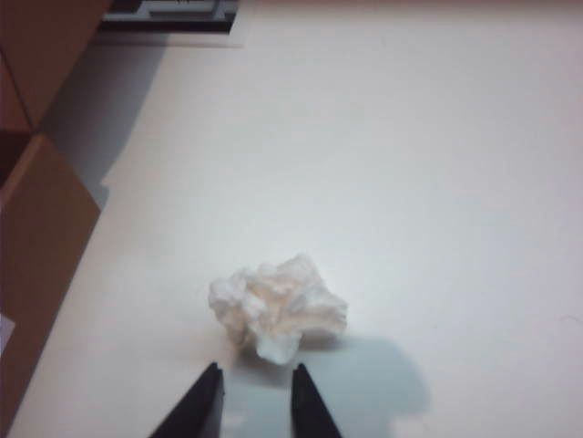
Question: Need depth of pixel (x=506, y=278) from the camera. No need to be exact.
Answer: approx. 8 inches

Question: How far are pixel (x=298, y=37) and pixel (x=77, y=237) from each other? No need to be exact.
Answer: approx. 8 inches

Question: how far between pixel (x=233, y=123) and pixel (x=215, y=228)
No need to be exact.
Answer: approx. 3 inches

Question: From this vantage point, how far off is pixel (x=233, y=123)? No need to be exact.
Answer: approx. 11 inches

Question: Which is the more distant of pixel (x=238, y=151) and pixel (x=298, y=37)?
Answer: pixel (x=298, y=37)

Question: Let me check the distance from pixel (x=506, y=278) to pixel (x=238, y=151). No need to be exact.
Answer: approx. 6 inches

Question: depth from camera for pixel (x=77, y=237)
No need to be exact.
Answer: approx. 8 inches

